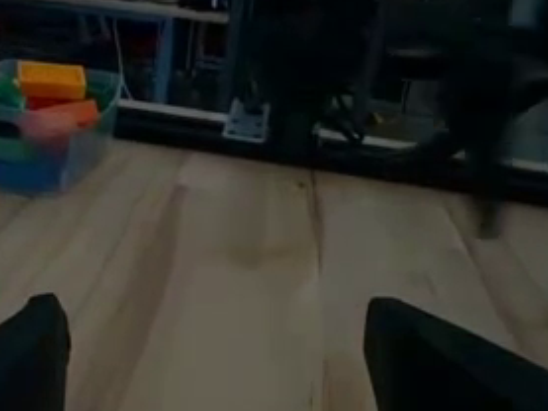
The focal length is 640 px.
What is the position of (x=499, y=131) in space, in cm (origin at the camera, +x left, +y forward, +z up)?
(-9.7, 30.0, 3.2)

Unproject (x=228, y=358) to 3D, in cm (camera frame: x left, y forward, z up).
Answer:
(2.9, 39.1, -9.4)

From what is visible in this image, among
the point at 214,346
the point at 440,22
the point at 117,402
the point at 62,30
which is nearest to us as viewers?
the point at 440,22

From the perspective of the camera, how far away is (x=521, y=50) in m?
0.288

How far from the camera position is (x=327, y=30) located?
2.203 ft

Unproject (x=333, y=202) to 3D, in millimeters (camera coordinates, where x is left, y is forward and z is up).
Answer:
(-57, 670, 3)

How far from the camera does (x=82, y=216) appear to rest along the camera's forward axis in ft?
1.766

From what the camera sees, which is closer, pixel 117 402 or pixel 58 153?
pixel 117 402

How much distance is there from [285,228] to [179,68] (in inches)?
106.33

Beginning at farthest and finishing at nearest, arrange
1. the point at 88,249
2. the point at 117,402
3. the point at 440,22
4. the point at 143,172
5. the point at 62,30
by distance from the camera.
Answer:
the point at 62,30 → the point at 143,172 → the point at 88,249 → the point at 117,402 → the point at 440,22

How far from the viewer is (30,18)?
3418mm

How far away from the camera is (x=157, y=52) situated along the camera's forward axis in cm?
318.7

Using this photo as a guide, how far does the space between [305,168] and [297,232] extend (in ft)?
0.582

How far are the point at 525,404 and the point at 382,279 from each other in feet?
1.510

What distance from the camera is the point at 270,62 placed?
0.714m

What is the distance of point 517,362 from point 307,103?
26.35 inches

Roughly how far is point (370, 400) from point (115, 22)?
10.461 ft

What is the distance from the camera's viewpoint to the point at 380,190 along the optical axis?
72.6 cm

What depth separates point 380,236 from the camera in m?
0.609

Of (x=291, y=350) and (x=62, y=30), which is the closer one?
(x=291, y=350)

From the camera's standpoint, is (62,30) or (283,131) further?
(62,30)

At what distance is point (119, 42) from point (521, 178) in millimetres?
2829

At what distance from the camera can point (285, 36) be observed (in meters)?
0.695
